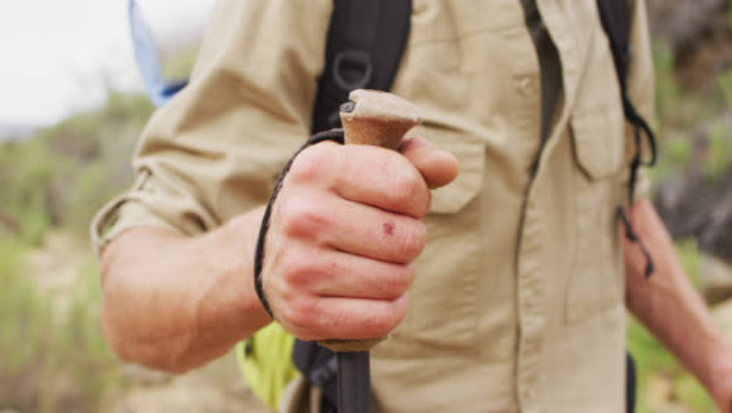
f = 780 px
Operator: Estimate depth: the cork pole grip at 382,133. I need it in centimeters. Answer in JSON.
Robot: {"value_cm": 36.0}
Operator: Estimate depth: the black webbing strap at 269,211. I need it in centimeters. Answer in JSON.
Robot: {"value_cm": 38.2}
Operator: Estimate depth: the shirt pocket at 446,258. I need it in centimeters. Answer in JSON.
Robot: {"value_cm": 53.4}
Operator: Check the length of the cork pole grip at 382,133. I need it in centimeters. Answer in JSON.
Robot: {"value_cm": 11.7}
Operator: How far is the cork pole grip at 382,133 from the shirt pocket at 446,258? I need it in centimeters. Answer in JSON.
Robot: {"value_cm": 19.3}
